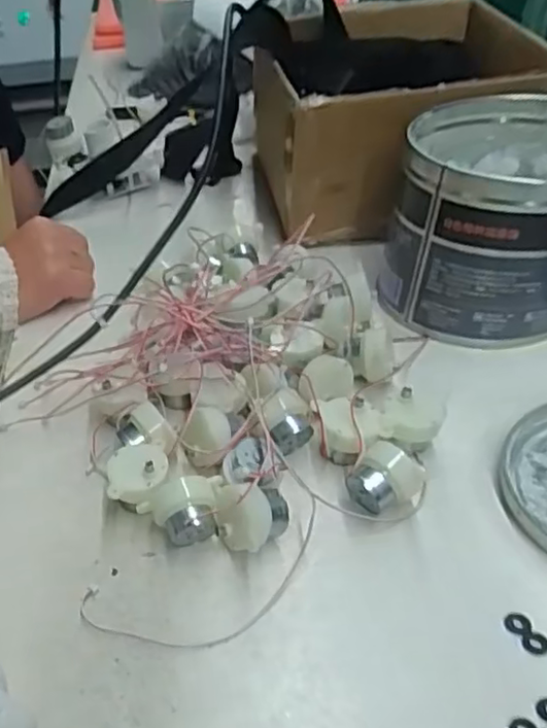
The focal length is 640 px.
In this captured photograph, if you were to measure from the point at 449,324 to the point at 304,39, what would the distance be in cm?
32.6

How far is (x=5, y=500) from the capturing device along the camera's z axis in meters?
0.327

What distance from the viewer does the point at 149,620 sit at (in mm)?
274

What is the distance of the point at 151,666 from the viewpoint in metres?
0.256

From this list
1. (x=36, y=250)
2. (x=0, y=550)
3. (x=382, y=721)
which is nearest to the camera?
(x=382, y=721)

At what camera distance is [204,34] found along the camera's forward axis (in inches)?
30.58

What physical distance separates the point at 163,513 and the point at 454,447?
173mm

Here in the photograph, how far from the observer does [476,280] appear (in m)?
0.430

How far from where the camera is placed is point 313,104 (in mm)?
491

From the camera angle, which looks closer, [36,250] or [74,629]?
[74,629]

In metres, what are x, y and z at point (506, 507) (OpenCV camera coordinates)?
(0.114, 0.078, 0.343)

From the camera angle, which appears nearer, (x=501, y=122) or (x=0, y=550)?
(x=0, y=550)

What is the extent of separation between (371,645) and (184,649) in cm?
8.3

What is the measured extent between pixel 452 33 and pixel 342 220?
213 millimetres

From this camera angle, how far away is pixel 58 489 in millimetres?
337

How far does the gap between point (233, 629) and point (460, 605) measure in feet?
0.342

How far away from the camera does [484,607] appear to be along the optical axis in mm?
295

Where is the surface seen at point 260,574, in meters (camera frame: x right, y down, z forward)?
(-0.007, 0.104, 0.301)

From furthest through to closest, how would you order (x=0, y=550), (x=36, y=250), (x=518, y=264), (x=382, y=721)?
(x=36, y=250) → (x=518, y=264) → (x=0, y=550) → (x=382, y=721)

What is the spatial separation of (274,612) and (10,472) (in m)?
0.173

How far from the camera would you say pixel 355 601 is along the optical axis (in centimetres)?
29.4

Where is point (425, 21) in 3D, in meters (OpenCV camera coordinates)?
(0.115, -0.269, 0.649)
